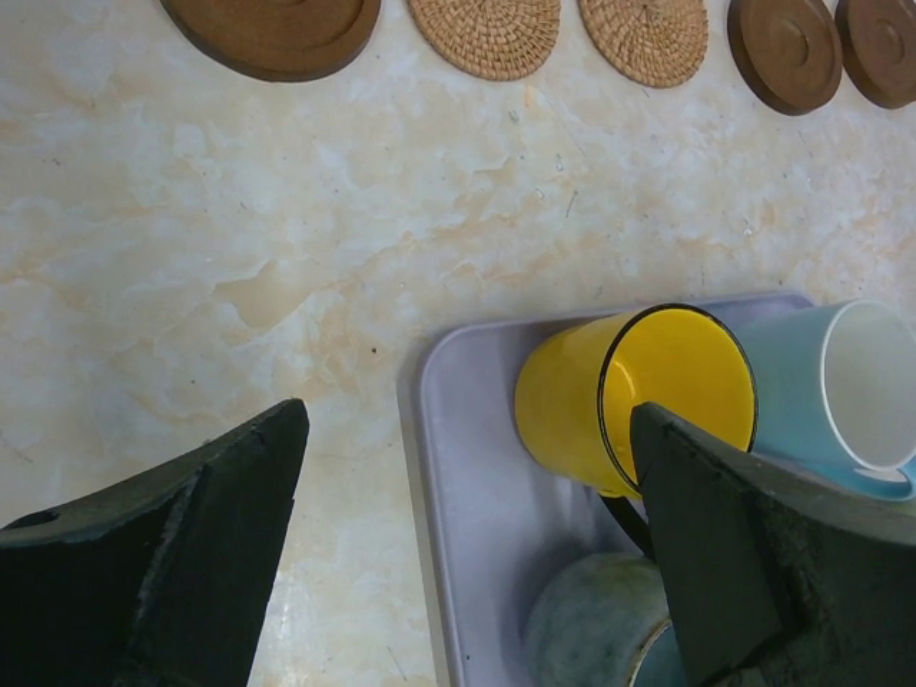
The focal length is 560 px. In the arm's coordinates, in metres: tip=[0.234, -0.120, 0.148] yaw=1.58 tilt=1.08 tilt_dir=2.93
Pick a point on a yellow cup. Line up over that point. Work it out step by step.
Yellow cup: at (669, 357)
Where the gripper would land: (368, 427)
Gap right in the picture ≈ 0.143 m
Gap up in the picture ≈ 0.035 m
Picture right, in the arm's axes = (cos(yaw), sin(yaw)) = (cos(1.58), sin(1.58)) = (-0.009, 1.000)
Picture up, in the arm's axes = (-sin(yaw), cos(yaw)) = (-1.000, -0.009)
Move = gap right · picture right + gap up · picture up = 0.143 · (-0.009, 1.000) + 0.035 · (-1.000, -0.009) = (-0.036, 0.143) m
Target = tip + move = (0.234, -0.120) + (-0.036, 0.143) = (0.198, 0.023) m
Distance to move = √((-0.036)² + 0.143²) = 0.147 m
Lined up before the move (within 0.02 m)? 0.147 ≥ 0.02, so no
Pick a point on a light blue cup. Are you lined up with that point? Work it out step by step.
Light blue cup: at (835, 365)
Where the gripper would land: (368, 427)
Gap right in the picture ≈ 0.244 m
Gap up in the picture ≈ 0.033 m
Picture right, in the arm's axes = (cos(yaw), sin(yaw)) = (cos(1.58), sin(1.58)) = (-0.009, 1.000)
Picture up, in the arm's axes = (-sin(yaw), cos(yaw)) = (-1.000, -0.009)
Move = gap right · picture right + gap up · picture up = 0.244 · (-0.009, 1.000) + 0.033 · (-1.000, -0.009) = (-0.035, 0.244) m
Target = tip + move = (0.234, -0.120) + (-0.035, 0.244) = (0.199, 0.124) m
Distance to move = √((-0.035)² + 0.244²) = 0.246 m
Lined up (within 0.02 m)? 0.246 ≥ 0.02, so no
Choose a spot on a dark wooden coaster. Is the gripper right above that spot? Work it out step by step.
Dark wooden coaster: at (268, 39)
Where the gripper would land: (368, 427)
Gap right in the picture ≈ -0.058 m
Gap up in the picture ≈ 0.183 m
Picture right, in the arm's axes = (cos(yaw), sin(yaw)) = (cos(1.58), sin(1.58)) = (-0.009, 1.000)
Picture up, in the arm's axes = (-sin(yaw), cos(yaw)) = (-1.000, -0.009)
Move = gap right · picture right + gap up · picture up = -0.058 · (-0.009, 1.000) + 0.183 · (-1.000, -0.009) = (-0.182, -0.060) m
Target = tip + move = (0.234, -0.120) + (-0.182, -0.060) = (0.052, -0.180) m
Distance to move = √((-0.182)² + (-0.060)²) = 0.192 m
Lined up (within 0.02 m)? 0.192 ≥ 0.02, so no
